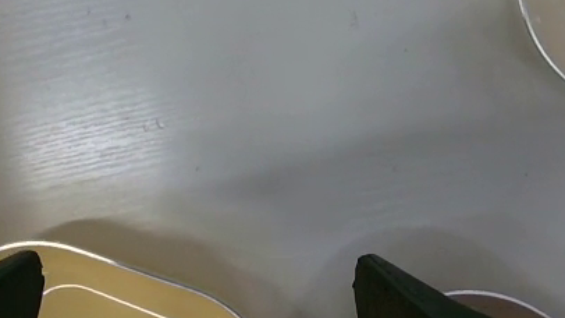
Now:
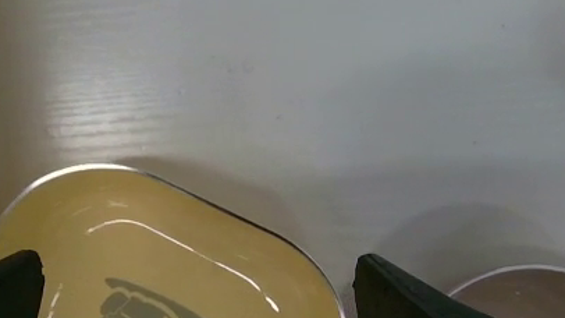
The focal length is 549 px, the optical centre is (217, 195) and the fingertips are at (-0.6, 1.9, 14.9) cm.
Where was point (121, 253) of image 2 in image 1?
[70, 314]
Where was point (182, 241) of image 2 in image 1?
[125, 300]
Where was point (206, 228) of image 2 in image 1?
[139, 287]
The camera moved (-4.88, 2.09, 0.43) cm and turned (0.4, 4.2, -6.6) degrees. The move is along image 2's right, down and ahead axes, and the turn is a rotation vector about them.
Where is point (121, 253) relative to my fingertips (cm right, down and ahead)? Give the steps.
Same point in image 1: (70, 314)
Lens distortion: small
With the camera's turn undone = (70, 314) rotated by (-0.4, -4.2, 6.6) degrees = (12, 300)
Shift in x = 12 - 121 = -109 px
Pixels from centre = 12 - 217 = -205 px
Depth = (focal length * move right - pixels from centre * move ahead) / shift = (549 * (-4.88) - (-205) * 0.43) / (-109) = (-2679.12 - (-88.15)) / (-109) = -2590.97 / (-109) = 23.8 cm
Right of the camera = (x - centre x) * depth / focal length = (121 - 217) * 23.8 / 549 = -4.2 cm
Down from the camera = (y - centre y) * depth / focal length = (253 - 195) * 23.8 / 549 = 2.5 cm
From the fingertips = (right, down, depth) - fingertips = (-4.2, 2.5, 23.8) - (-0.6, 1.9, 14.9) = (-3.6, 0.6, 8.9) cm
Would closing now pinch that exact spot? no
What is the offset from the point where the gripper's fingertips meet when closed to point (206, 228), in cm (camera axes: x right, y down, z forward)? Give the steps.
Same point in image 1: (139, 287)
Lens distortion: small
With the camera's turn undone = (139, 287) rotated by (-0.4, -4.2, 6.6) degrees = (87, 280)
Shift in x = 87 - 206 = -119 px
Pixels from centre = 87 - 217 = -130 px
Depth = (focal length * move right - pixels from centre * move ahead) / shift = (549 * (-4.88) - (-130) * 0.43) / (-119) = (-2679.12 - (-55.9)) / (-119) = -2623.22 / (-119) = 22.0 cm
Right of the camera = (x - centre x) * depth / focal length = (206 - 217) * 22.0 / 549 = -0.4 cm
Down from the camera = (y - centre y) * depth / focal length = (228 - 195) * 22.0 / 549 = 1.3 cm
From the fingertips = (right, down, depth) - fingertips = (-0.4, 1.3, 22.0) - (-0.6, 1.9, 14.9) = (0.2, -0.6, 7.1) cm
Would closing now pinch that exact spot? no
